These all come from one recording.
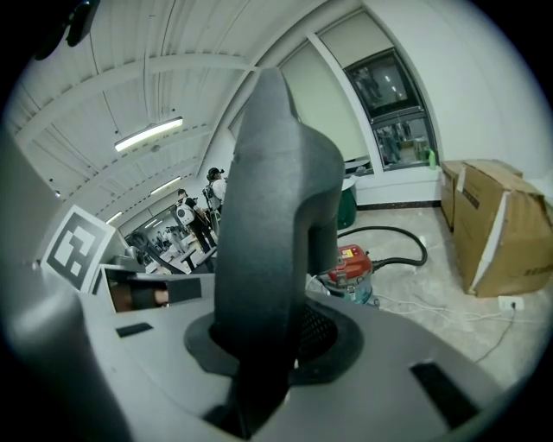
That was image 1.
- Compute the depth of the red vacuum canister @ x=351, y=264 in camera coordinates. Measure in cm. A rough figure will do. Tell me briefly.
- The camera sees the red vacuum canister @ x=351, y=264 at a depth of 58 cm.
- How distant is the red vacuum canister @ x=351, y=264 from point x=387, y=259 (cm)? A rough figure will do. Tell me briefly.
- The estimated distance from the red vacuum canister @ x=351, y=264 to point x=387, y=259 is 27 cm.
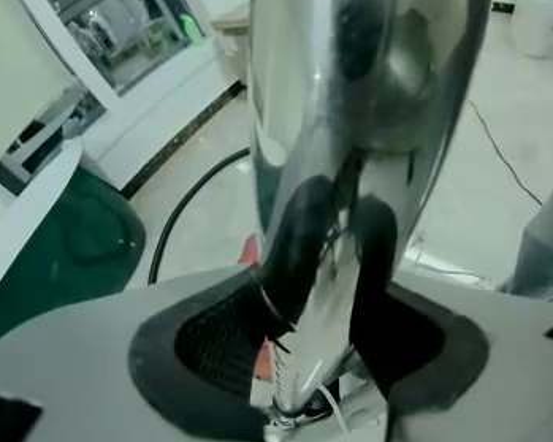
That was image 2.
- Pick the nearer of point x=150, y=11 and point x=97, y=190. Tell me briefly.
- In the comparison between point x=150, y=11 and point x=97, y=190, the closer to the camera is point x=97, y=190.
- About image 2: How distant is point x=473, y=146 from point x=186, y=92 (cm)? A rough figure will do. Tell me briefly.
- Point x=186, y=92 and point x=473, y=146 are 155 cm apart.
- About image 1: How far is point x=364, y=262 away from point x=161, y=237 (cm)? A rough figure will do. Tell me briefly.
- The distance of point x=364, y=262 from point x=161, y=237 is about 658 cm.
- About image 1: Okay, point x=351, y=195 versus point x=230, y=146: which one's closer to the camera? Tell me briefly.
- Of point x=351, y=195 and point x=230, y=146, nearest the camera position is point x=351, y=195.
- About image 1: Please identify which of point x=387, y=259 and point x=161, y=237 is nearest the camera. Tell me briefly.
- Between point x=161, y=237 and point x=387, y=259, the nearer to the camera turns out to be point x=387, y=259.
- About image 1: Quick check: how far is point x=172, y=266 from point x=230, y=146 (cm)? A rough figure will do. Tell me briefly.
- distance from point x=172, y=266 to point x=230, y=146 is roughly 291 cm
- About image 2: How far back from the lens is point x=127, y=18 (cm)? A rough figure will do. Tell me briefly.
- Point x=127, y=18 is at a depth of 101 cm.
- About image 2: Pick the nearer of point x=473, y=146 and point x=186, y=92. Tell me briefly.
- Of point x=473, y=146 and point x=186, y=92, the camera is closer to point x=473, y=146.
